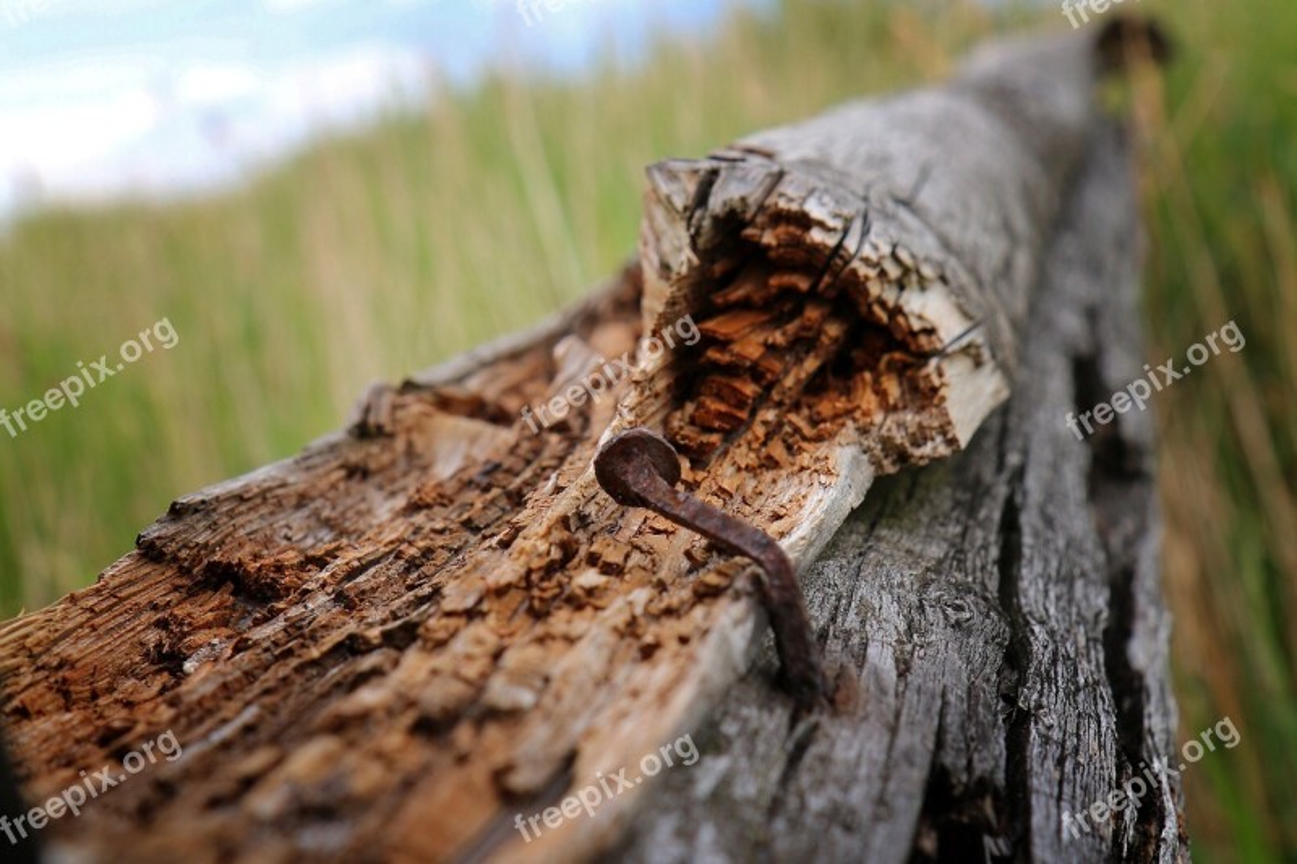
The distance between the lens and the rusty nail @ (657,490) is 136 millimeters.
